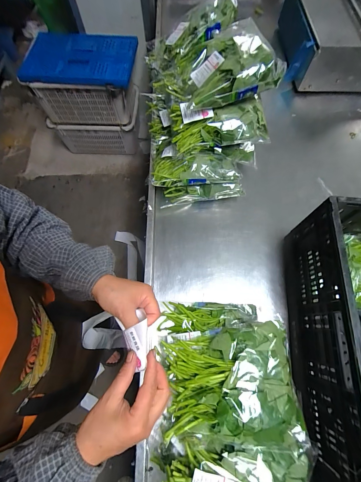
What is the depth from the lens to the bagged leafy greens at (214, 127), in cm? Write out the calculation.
Opposite edges: (171, 139), (266, 120)
Actual span across the view: about 26.6 cm
Span in the image = sqrt((266 - 171)^2 + (139 - 120)^2) = 97 px
Focal length: about 230 px
Distance = focal length * actual span / span in the image = 230 * 26.6 / 97 = 63.1 cm
